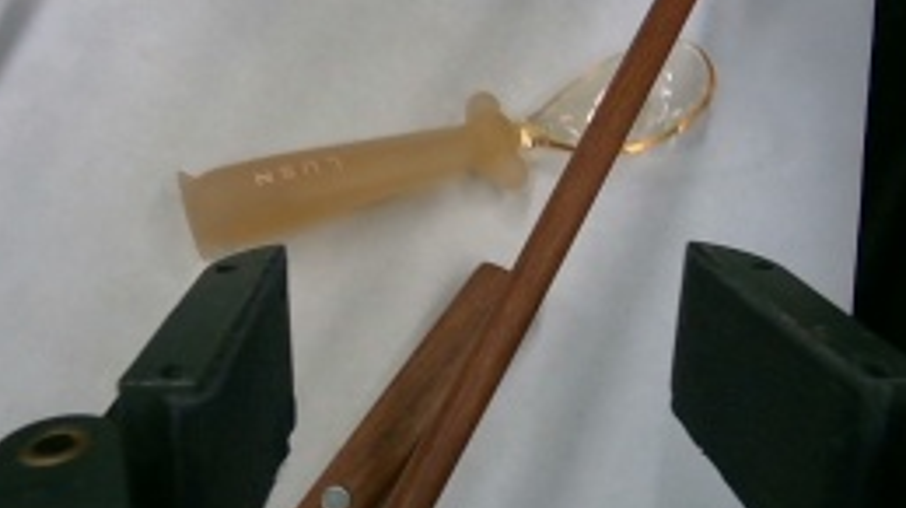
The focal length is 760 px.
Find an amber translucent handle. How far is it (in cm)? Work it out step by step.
Pixel: (257, 201)
Endpoints: (186, 213), (520, 136)
Size in pixels = sqrt((520 - 186)**2 + (213 - 136)**2) = 343 px
Physical size ~ 7.9 cm
Distance from the camera = focal length * physical size / size in pixels = 760 * 7.9 / 343 = 17.5 cm
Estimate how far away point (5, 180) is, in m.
0.18
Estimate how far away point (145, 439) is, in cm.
6.7
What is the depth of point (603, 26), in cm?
20.6
